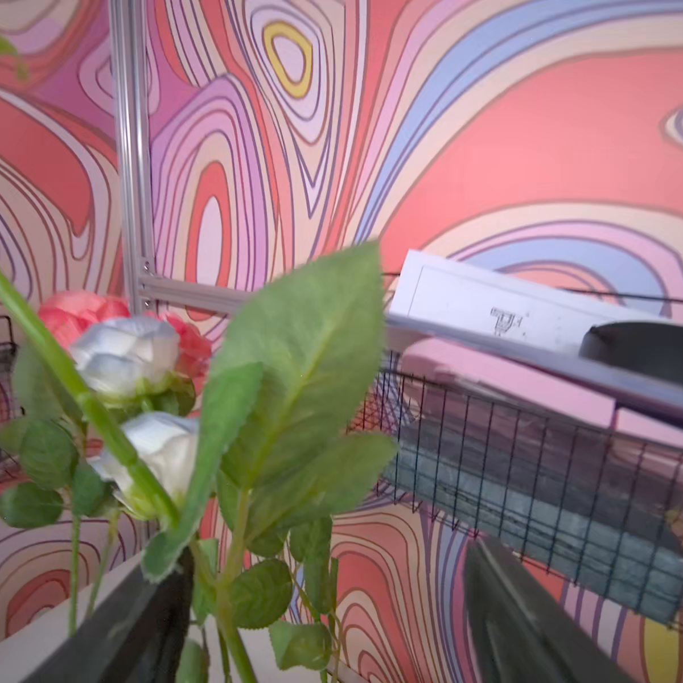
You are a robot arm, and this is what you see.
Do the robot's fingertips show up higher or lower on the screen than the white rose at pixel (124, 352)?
lower
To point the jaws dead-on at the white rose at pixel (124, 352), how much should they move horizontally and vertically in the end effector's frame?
left 14.6 centimetres, down 3.5 centimetres
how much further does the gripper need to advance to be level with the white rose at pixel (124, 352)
about 16.7 centimetres
